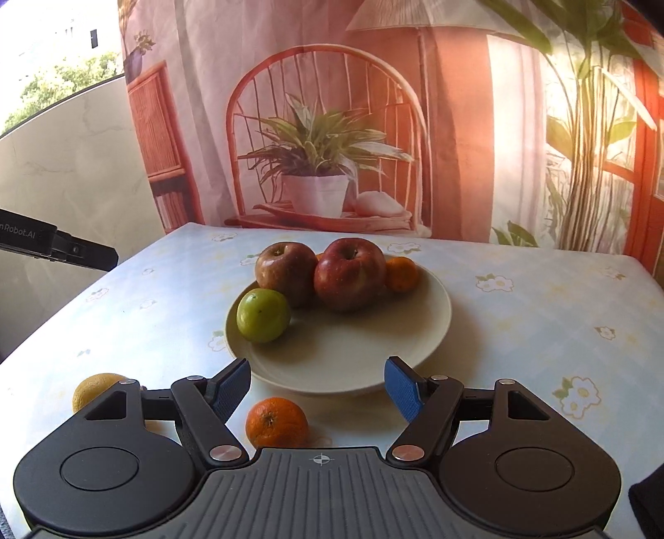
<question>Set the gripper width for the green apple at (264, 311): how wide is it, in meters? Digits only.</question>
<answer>0.045</answer>
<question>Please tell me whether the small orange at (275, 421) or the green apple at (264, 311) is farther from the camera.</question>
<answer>green apple</answer>
